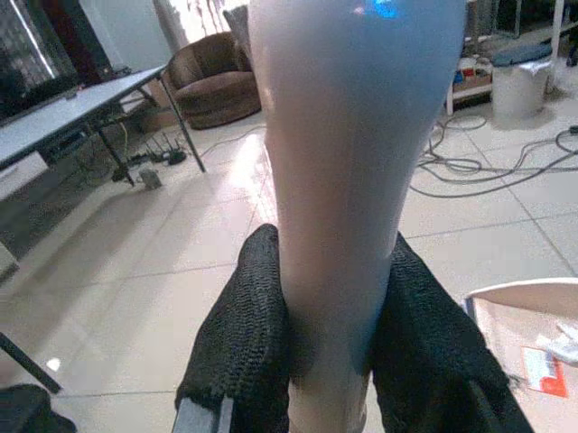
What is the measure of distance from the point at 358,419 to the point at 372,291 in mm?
78

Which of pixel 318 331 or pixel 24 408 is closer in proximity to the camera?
pixel 318 331

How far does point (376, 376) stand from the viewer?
0.243 ft

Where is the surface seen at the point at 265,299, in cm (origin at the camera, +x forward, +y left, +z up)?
(6.4, 0.5, -1.4)

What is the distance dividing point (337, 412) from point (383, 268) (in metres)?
0.041

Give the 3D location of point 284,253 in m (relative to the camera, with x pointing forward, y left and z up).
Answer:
(0.061, 0.001, -0.006)

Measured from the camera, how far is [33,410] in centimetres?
87.2

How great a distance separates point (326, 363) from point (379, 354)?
1.0cm

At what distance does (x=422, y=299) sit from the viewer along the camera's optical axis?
0.065 metres

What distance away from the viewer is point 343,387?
7.5 centimetres

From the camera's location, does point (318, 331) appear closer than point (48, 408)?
Yes

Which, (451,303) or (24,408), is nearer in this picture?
(451,303)

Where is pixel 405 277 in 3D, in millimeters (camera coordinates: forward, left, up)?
(69, -21, -11)

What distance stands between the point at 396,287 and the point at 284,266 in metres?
0.022

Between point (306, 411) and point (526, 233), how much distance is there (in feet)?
4.184

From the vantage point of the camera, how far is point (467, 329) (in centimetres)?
6.1

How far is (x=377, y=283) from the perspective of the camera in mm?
62

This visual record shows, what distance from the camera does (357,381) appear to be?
7.6 cm

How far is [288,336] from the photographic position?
0.063 metres

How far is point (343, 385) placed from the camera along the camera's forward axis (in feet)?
0.245
